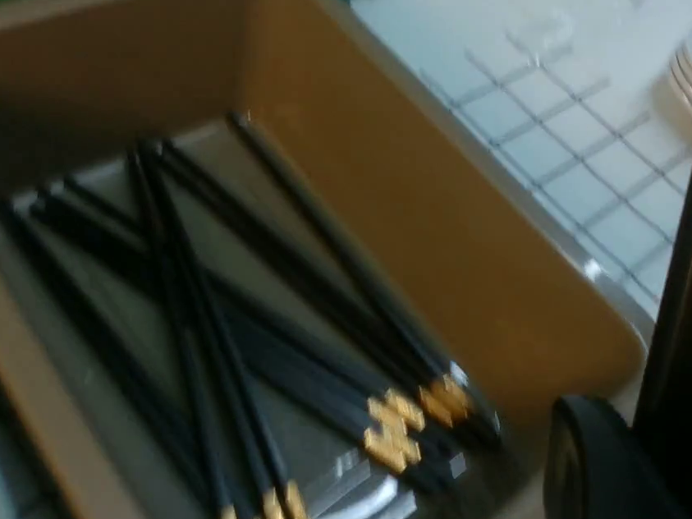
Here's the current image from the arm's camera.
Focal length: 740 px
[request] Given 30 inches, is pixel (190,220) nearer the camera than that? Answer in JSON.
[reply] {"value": true}
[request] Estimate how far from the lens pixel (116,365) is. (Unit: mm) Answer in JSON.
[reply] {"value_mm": 333}
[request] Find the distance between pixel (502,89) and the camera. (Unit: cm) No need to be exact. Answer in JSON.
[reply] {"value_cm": 53}
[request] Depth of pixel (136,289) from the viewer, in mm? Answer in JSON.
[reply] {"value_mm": 362}
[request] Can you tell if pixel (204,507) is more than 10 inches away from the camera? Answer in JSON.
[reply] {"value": true}
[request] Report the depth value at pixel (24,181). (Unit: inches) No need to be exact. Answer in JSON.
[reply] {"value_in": 15}
